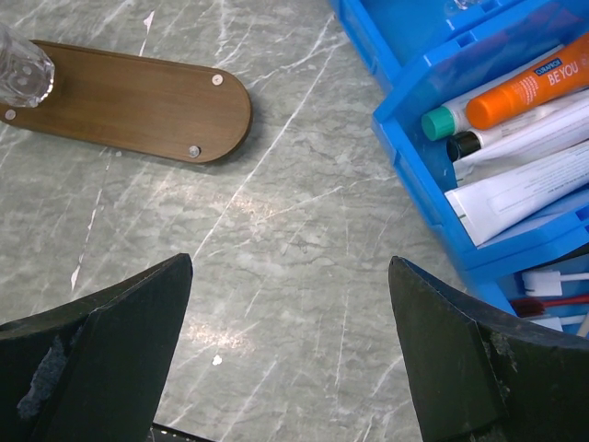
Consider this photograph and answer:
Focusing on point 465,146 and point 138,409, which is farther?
point 465,146

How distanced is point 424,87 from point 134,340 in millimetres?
272

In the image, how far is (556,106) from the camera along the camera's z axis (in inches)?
12.58

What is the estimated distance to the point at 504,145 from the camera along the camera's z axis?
0.304 meters

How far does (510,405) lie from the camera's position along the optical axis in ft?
0.208

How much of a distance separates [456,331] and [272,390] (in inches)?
11.73

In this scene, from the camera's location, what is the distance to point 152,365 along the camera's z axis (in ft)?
0.365

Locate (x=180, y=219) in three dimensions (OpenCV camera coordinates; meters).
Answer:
(-0.125, 0.000, 0.377)

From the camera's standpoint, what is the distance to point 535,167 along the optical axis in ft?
0.963

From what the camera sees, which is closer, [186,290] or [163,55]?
[186,290]

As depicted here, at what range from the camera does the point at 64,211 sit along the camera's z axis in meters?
0.395

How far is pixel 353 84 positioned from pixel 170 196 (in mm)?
225

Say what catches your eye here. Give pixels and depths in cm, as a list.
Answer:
- green-capped tube (441, 122): 32.6 cm
- blue bin (415, 175): 30.2 cm

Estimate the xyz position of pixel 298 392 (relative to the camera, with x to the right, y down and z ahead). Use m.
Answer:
(-0.002, 0.163, 0.338)

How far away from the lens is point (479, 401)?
73mm

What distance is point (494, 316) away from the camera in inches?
3.32

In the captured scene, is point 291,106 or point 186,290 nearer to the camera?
point 186,290
